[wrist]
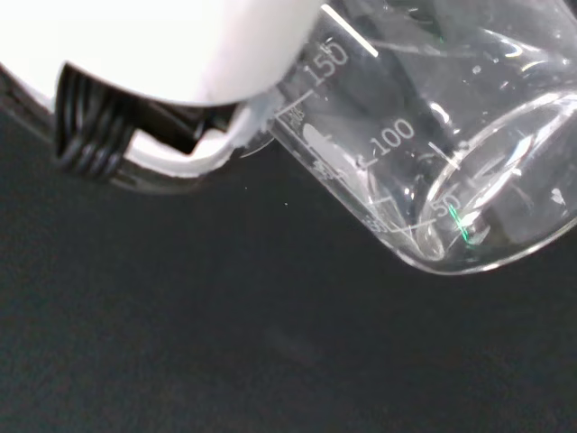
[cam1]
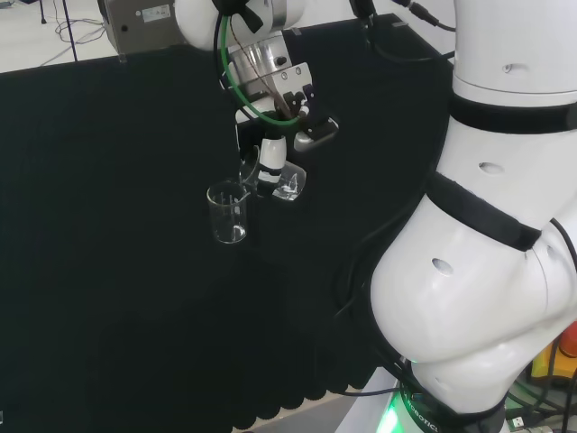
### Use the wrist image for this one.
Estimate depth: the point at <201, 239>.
It's roughly 24.4 centimetres from the lens.

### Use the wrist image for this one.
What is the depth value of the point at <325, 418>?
Around 22.1 centimetres.

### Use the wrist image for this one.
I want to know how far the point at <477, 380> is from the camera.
About 21.9 centimetres from the camera.

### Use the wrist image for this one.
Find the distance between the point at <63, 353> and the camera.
Depth: 23.8 centimetres.

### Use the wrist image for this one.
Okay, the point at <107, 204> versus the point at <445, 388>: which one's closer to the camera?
I'd say the point at <445, 388>.

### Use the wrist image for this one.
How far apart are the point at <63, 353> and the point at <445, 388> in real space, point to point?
Just about 15.9 centimetres.

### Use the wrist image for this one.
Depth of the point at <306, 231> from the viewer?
The depth is 24.0 centimetres.

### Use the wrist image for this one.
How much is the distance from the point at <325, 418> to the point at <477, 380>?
Close to 6.2 centimetres.

